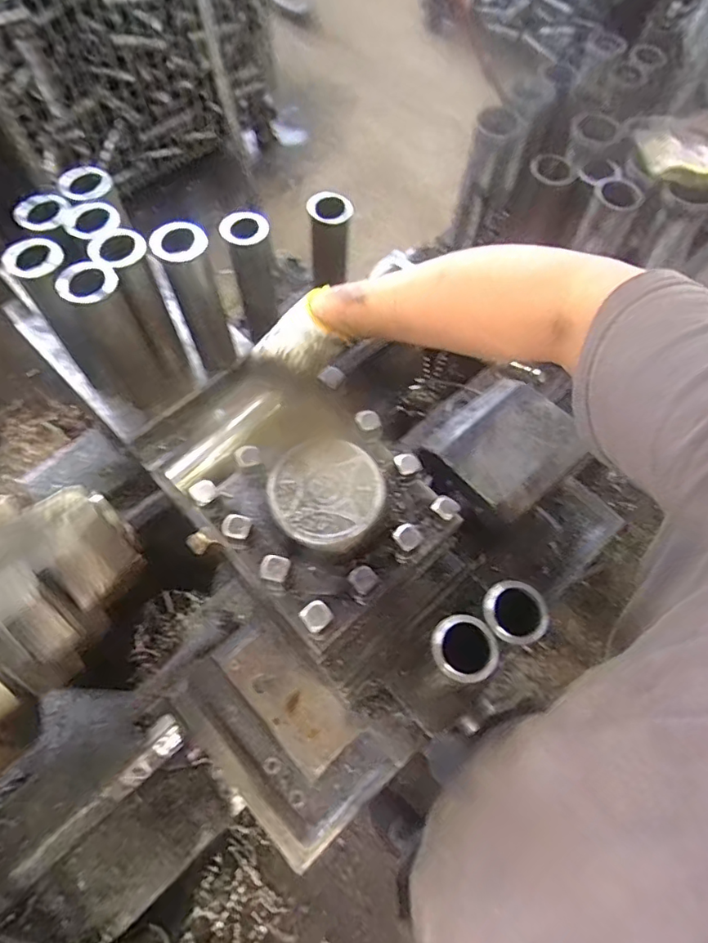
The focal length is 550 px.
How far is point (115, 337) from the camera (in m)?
0.520
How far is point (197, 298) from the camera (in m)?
0.549
